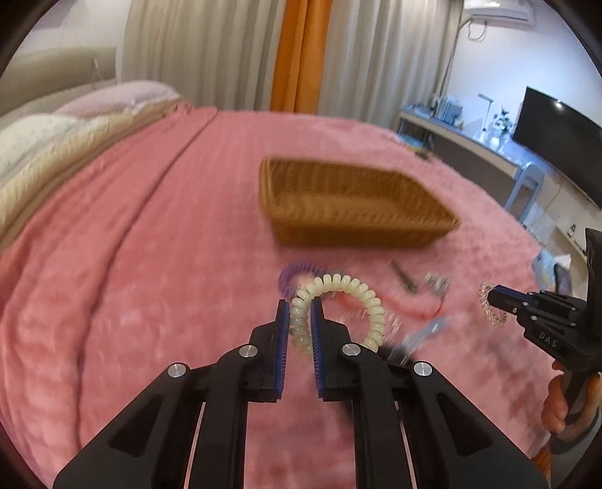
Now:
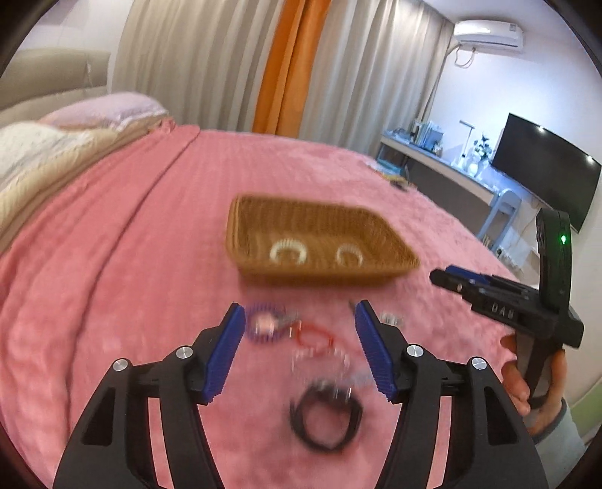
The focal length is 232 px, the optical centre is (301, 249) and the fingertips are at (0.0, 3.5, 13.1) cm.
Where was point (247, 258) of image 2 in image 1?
[283, 211]
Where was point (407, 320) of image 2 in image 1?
[451, 280]
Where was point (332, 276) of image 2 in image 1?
[372, 233]
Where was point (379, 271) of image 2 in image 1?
[421, 227]
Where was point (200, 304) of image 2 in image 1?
[231, 267]
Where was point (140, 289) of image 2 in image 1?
[164, 256]
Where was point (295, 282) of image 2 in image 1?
[333, 242]
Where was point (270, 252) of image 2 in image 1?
[305, 211]
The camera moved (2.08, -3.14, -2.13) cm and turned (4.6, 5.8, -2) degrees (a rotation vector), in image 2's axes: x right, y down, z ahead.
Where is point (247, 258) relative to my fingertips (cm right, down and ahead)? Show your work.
Same point in image 1: (283, 211)
Lens distortion: small
Corrected for the turn = (283, 211) rotated by (-4.6, -5.8, 2) degrees = (260, 229)
Parallax in y = 229 − 258 = -29 px
Pixels from centre = 229 − 249 = -20 px
Depth = (focal length × move down − pixels from centre × move ahead) / parallax = (232 × (-3.14) − (-20) × (-2.13)) / (-29) = (-728.48 − 42.6) / (-29) = -771.08 / (-29) = 26.6 cm
Right of the camera = (x − centre x) × depth / focal length = (247 − 301) × 26.6 / 232 = -6.2 cm
Down from the camera = (y − centre y) × depth / focal length = (258 − 249) × 26.6 / 232 = 1.0 cm
Offset = (right, down, depth) − fingertips = (-6.2, 1.0, 26.6) − (0.0, 3.5, 13.1) = (-6.2, -2.5, 13.5) cm
Would the fingertips close on that exact spot? no
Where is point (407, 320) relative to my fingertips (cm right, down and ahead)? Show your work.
Same point in image 1: (451, 280)
Lens distortion: too large to triangulate
Depth by eye ≈ 31.1 cm
Right of the camera ≈ 15.9 cm
Down from the camera ≈ 10.7 cm
Offset = (right, down, depth) − fingertips = (15.9, 10.7, 31.1) − (0.0, 3.5, 13.1) = (15.9, 7.2, 18.0) cm
Would the fingertips close on that exact spot? no
